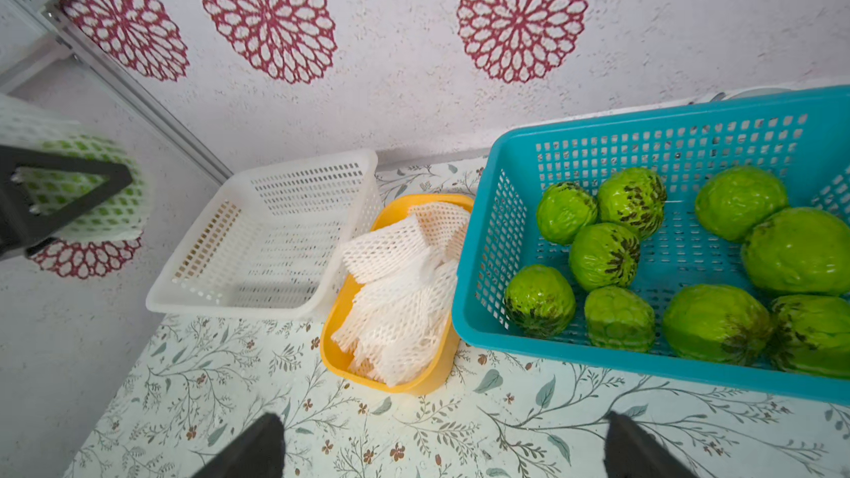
Query: What's the fingertip-to-target distance if the target is the teal basket at pixel [846, 144]?
Result: 444 mm away.
Query: What's the fingertip-to-target distance if the target is the yellow bowl at pixel [336, 359]?
Result: 338 mm away.
